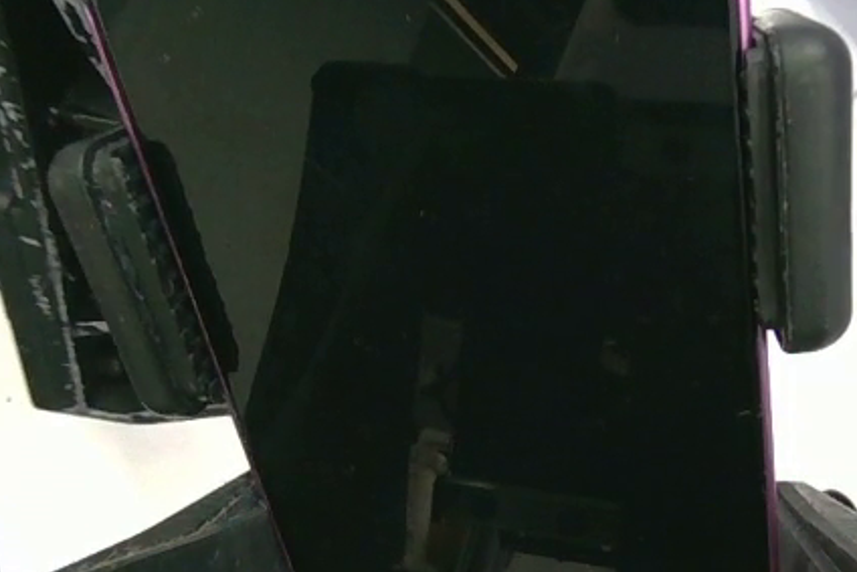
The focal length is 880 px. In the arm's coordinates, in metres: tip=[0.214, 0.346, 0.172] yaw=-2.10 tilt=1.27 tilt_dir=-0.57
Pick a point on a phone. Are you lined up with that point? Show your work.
Phone: at (425, 81)
Going straight down, the gripper lands at: (532, 497)
Error right in the picture ≈ -0.020 m
Error up in the picture ≈ 0.024 m
Picture right, in the arm's axes = (cos(yaw), sin(yaw)) = (cos(-2.10), sin(-2.10)) = (-0.505, -0.863)
Picture up, in the arm's axes = (-sin(yaw), cos(yaw)) = (0.863, -0.505)
Move = error right × picture right + error up × picture up = -0.020 × (-0.505, -0.863) + 0.024 × (0.863, -0.505) = (0.031, 0.005) m
Goal = tip + move = (0.214, 0.346) + (0.031, 0.005) = (0.245, 0.351) m
Length of the move = √(0.031² + 0.005²) = 0.031 m
Lined up (within 0.02 m)? 0.031 ≥ 0.02, so no
